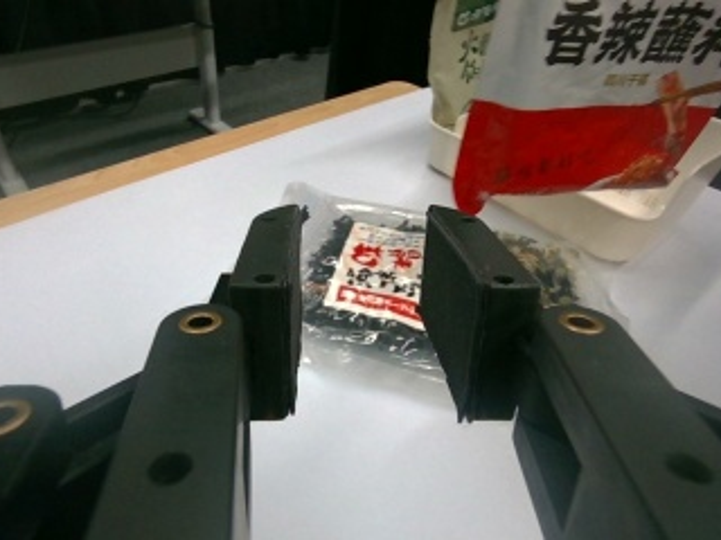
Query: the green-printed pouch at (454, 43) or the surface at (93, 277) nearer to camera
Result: The surface at (93, 277) is closer to the camera.
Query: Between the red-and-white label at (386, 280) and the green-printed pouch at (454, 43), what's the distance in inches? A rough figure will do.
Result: That's roughly 9 in.
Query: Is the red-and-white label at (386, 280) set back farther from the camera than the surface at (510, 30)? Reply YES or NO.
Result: YES
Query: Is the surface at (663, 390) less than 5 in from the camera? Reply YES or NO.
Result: YES
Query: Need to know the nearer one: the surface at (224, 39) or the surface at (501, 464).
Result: The surface at (501, 464) is closer.
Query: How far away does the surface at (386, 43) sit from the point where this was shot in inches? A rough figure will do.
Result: Estimated at 56 in.
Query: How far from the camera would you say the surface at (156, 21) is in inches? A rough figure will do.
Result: Approximately 75 in.
